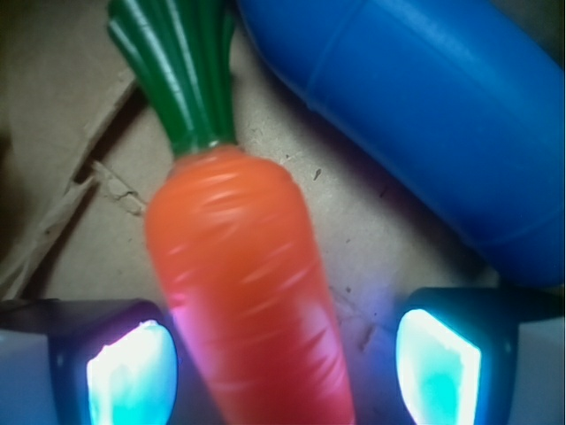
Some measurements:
Query: the blue toy at (416,115) further from lens than the spot at (65,109)
(a) No
(b) Yes
Result: a
Query: What is the distance between the camera and the carrot at (243,292)?
(a) 0.04 m
(b) 0.10 m
(c) 0.06 m
(d) 0.15 m
Result: a
Query: From this vantage point, how far off is the spot at (31,106)?
(a) 0.07 m
(b) 0.03 m
(c) 0.27 m
(d) 0.14 m
Result: a
Query: In this picture, how far from the camera is the spot at (92,181)?
(a) 0.07 m
(b) 0.13 m
Result: a
